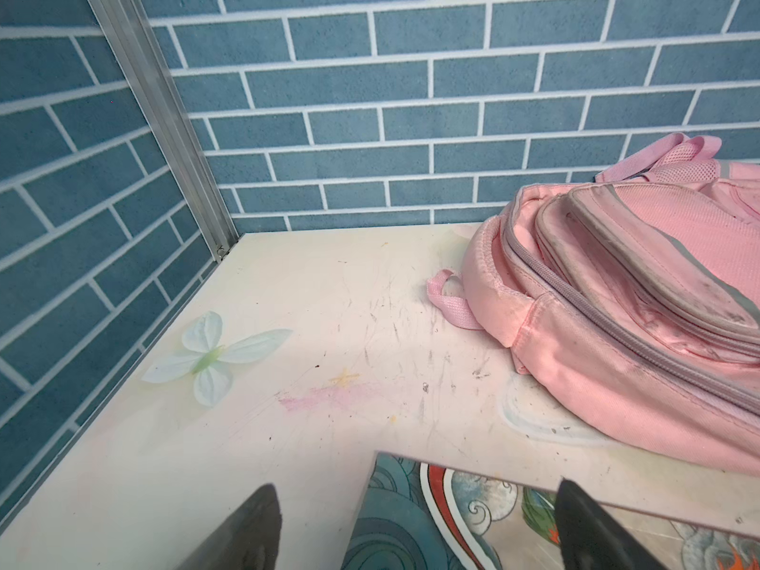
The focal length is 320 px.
Q: Cropping away the half of the image without the part of the bag seen at 678,291, which half would be kept, left or right?
A: Right
Q: Sweeping sideways from the photo's centre, which direction gets you to the bag seen at 678,291 before you hit the edge, right or left?
A: Right
